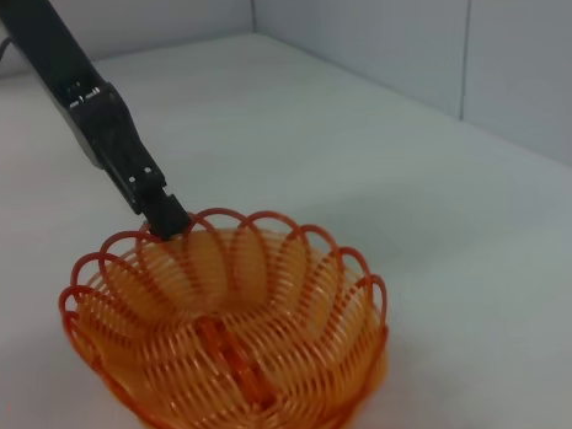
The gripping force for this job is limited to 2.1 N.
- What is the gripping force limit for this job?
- The gripping force limit is 2.1 N.
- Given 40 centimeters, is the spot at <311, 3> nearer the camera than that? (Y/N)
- N.
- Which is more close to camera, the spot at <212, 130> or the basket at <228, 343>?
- The basket at <228, 343>.
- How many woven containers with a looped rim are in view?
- Just one
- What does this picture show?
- A black gripper finger reaches the rim of an orange woven basket with a reddish-orange object inside, on a white surface.
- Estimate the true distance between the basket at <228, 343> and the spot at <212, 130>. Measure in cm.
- 33.4 centimeters.
